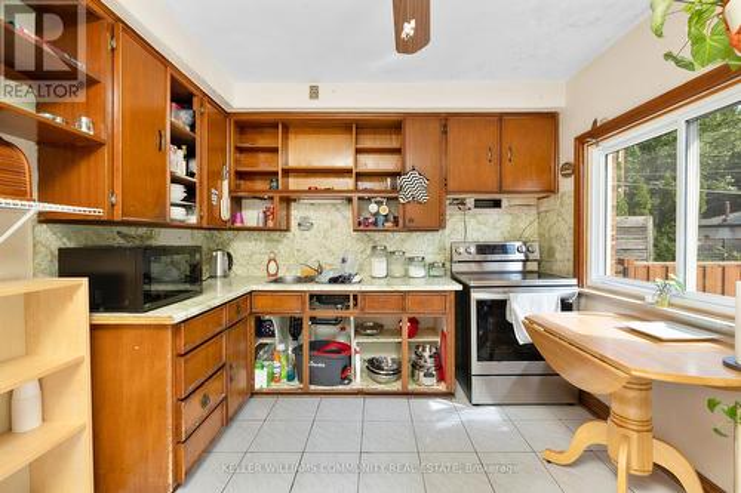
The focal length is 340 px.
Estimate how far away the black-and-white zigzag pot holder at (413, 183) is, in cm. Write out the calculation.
Opposite edges: (413, 167), (413, 203)
Real span: about 29.1 cm
Apparent span = 203 - 167 = 36 px
Depth = focal length * real span / apparent span = 340 * 29.1 / 36 = 274.8 cm
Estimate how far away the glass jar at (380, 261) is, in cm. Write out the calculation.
Opposite edges: (379, 244), (379, 278)
Real span: about 29.1 cm
Apparent span = 278 - 244 = 34 px
Depth = focal length * real span / apparent span = 340 * 29.1 / 34 = 291.0 cm
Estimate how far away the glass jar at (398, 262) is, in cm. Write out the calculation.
Opposite edges: (397, 250), (397, 277)
Real span: about 24.4 cm
Apparent span = 277 - 250 = 27 px
Depth = focal length * real span / apparent span = 340 * 24.4 / 27 = 307.3 cm
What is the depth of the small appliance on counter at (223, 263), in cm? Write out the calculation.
Opposite edges: (221, 249), (221, 277)
Real span: about 24.8 cm
Apparent span = 277 - 249 = 28 px
Depth = focal length * real span / apparent span = 340 * 24.8 / 28 = 301.1 cm
